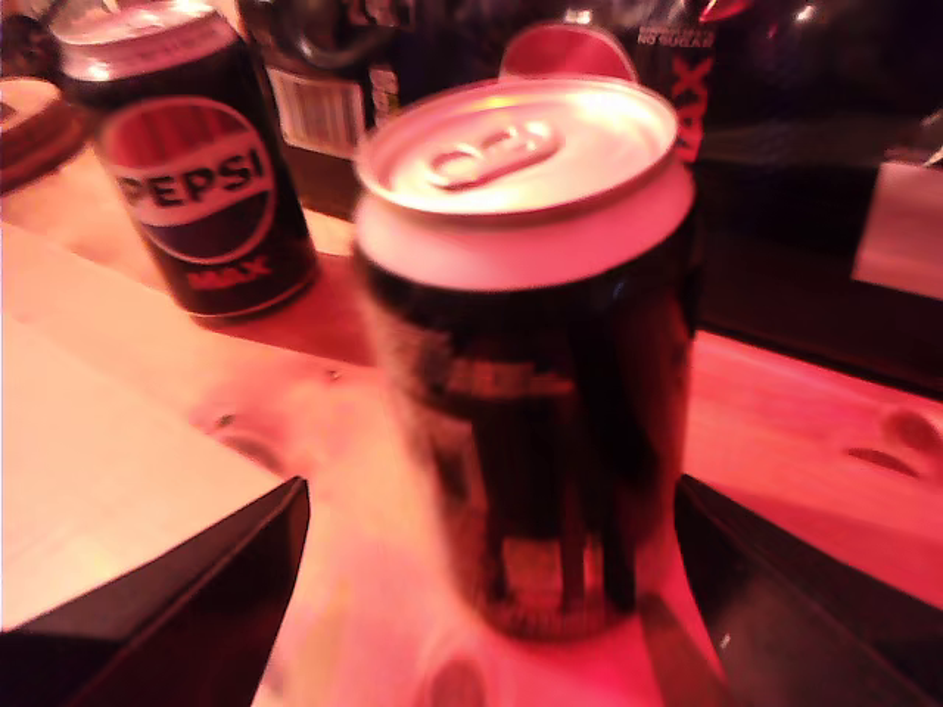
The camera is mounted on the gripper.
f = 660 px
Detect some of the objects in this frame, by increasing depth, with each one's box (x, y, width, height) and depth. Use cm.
1. black soda can: [357, 78, 343, 563], 9.9 cm
2. black soda can: [57, 0, 260, 317], 22.7 cm

